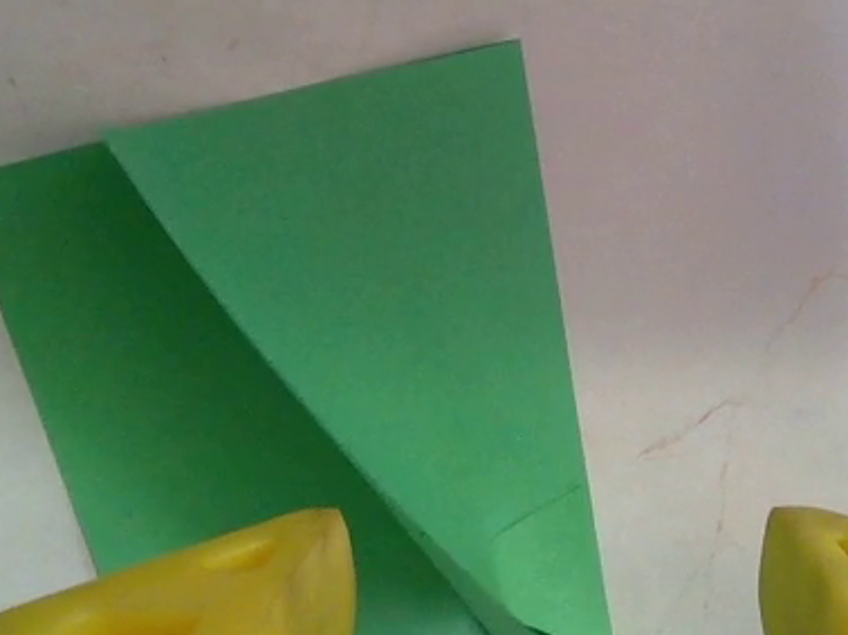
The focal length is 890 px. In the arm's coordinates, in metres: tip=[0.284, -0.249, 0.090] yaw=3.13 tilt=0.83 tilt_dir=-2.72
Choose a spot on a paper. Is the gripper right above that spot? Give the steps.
Paper: pixel (279, 304)
Spot straight below the gripper: (245, 400)
Error right in the image ≈ 0.007 m
Error up in the image ≈ 0.015 m
Image right, in the arm's axes = (cos(yaw), sin(yaw)) = (cos(3.13), sin(3.13)) = (-1.000, 0.012)
Image up, in the arm's axes = (-sin(yaw), cos(yaw)) = (-0.012, -1.000)
Move = error right × image right + error up × image up = 0.007 × (-1.000, 0.012) + 0.015 × (-0.012, -1.000) = (-0.007, -0.015) m
Goal = tip + move = (0.284, -0.249) + (-0.007, -0.015) = (0.277, -0.264) m
Distance to move = √((-0.007)² + (-0.015)²) = 0.017 m
Lined up (within 0.02 m)? 0.017 < 0.02, so yes
